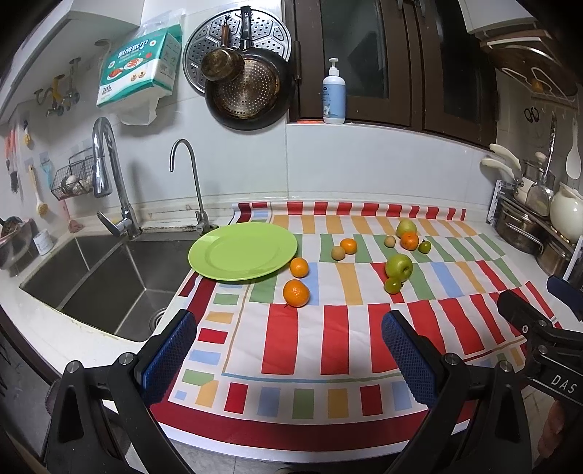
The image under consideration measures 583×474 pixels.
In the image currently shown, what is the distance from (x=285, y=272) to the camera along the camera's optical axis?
1.292 ft

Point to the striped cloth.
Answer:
[328, 328]

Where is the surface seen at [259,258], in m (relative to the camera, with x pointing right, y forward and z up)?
(-0.055, 0.427, -0.020)

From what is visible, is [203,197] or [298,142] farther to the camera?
[203,197]

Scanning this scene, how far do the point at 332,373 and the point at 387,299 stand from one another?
0.157m

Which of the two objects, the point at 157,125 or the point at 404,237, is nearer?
the point at 404,237

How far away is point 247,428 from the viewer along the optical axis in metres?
0.172

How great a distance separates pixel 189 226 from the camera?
59.8cm

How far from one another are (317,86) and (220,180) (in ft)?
1.261

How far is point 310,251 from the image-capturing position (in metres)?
0.452

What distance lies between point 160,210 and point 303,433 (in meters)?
0.708

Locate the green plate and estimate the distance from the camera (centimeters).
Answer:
(242, 252), 44.8 centimeters

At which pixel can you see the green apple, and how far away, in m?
(399, 265), 0.337 m

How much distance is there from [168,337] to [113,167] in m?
0.657

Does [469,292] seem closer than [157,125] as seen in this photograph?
Yes

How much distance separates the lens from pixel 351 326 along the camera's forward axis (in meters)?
0.286

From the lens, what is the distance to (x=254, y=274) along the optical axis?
36.6cm

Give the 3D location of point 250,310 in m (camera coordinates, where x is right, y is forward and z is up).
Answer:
(-0.057, 0.319, -0.092)

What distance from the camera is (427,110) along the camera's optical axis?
1.592 ft

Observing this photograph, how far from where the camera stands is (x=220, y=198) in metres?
0.620
